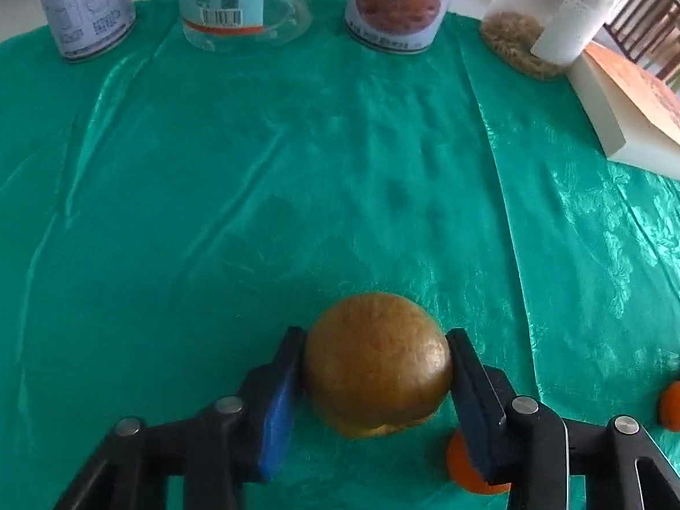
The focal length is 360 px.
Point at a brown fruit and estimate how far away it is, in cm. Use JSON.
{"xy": [377, 373], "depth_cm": 9.0}
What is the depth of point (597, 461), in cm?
6.2
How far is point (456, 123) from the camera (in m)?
0.19
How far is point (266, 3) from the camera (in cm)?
15.2
